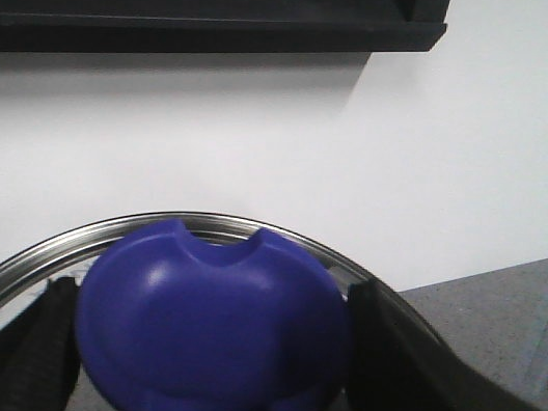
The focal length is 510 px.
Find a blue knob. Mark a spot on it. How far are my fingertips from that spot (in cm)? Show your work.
Where the fingertips would meet: pixel (214, 316), depth ≈ 11.6 cm
Blue knob: pixel (212, 343), depth ≈ 11.6 cm
Forward = object depth − fingertip depth = 11.6 − 11.6 = 0.0 cm
Right of the fingertips ≈ -0.1 cm
Down from the fingertips ≈ 0.6 cm
Distance = √(forward² + right² + down²) = √(0.0² + (-0.1)² + 0.6²) = 0.6 cm
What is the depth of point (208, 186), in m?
0.454
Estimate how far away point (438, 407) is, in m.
0.080
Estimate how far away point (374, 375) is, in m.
0.103
